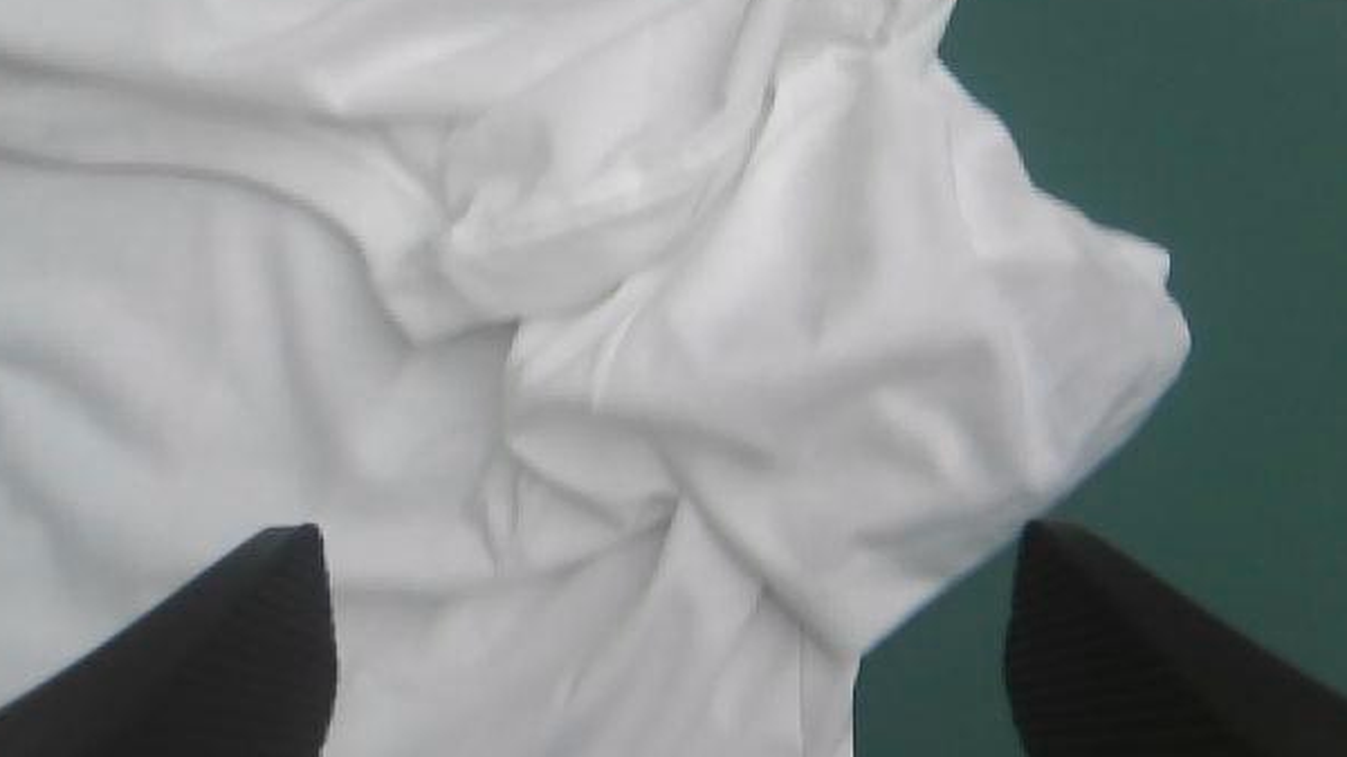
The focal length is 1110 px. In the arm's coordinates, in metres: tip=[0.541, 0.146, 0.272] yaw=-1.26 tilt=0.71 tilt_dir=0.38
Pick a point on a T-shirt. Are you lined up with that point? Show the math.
T-shirt: pixel (656, 329)
Where the gripper would land if lowered straight down: (689, 664)
Error right in the image ≈ -0.009 m
Error up in the image ≈ 0.084 m
Image right, in the arm's axes = (cos(yaw), sin(yaw)) = (cos(-1.26), sin(-1.26)) = (0.306, -0.952)
Image up, in the arm's axes = (-sin(yaw), cos(yaw)) = (0.952, 0.306)
Move = error right * image right + error up * image up = -0.009 * (0.306, -0.952) + 0.084 * (0.952, 0.306) = (0.077, 0.034) m
Target = tip + move = (0.541, 0.146) + (0.077, 0.034) = (0.618, 0.180) m
Length of the move = sqrt(0.077^2 + 0.034^2) = 0.084 m
Lined up (within 0.02 m)? 0.084 >= 0.02, so no
